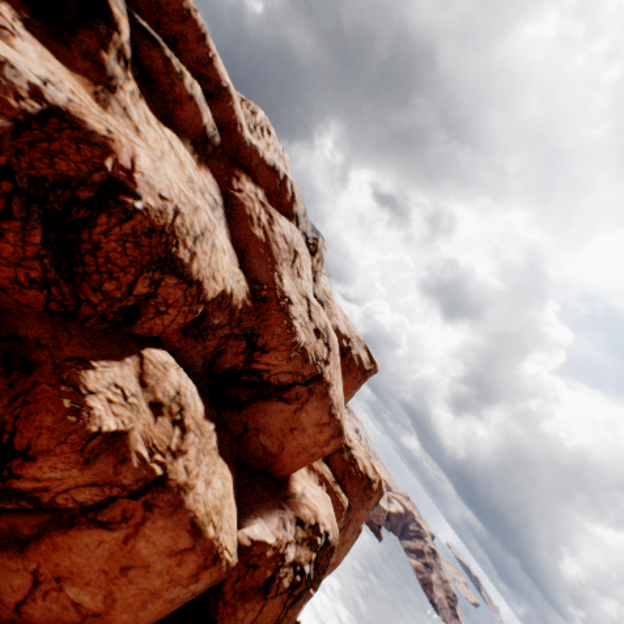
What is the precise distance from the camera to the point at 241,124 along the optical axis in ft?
109

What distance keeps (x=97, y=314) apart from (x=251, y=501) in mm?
18991

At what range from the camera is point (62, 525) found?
19620mm

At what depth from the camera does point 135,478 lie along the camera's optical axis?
19.5 m

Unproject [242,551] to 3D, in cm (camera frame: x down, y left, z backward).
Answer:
(1588, 462, -2677)

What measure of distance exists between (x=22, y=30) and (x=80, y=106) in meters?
4.65

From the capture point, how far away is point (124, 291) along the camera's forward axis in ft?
65.9

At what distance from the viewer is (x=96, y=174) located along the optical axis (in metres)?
18.3

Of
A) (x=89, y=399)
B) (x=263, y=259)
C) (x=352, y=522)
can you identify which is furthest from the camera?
(x=352, y=522)

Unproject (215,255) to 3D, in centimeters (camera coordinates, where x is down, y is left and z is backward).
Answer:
(-319, 563, -2463)

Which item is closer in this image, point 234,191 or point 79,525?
point 79,525

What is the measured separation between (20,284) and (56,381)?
4.34 metres

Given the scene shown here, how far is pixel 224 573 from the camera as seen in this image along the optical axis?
23768mm

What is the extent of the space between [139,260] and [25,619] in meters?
18.6

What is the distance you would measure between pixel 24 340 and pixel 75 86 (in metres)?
12.7

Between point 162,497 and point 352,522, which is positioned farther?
point 352,522

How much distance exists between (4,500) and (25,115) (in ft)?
52.1

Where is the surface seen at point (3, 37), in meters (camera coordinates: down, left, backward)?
(-11.95, 13.54, -19.40)

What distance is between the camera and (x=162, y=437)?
69.8ft

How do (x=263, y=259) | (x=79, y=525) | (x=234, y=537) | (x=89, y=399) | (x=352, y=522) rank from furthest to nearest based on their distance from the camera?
(x=352, y=522) > (x=263, y=259) > (x=234, y=537) > (x=79, y=525) > (x=89, y=399)

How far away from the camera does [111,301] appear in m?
20.0

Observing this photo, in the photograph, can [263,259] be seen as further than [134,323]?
Yes

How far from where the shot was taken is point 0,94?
16912 mm
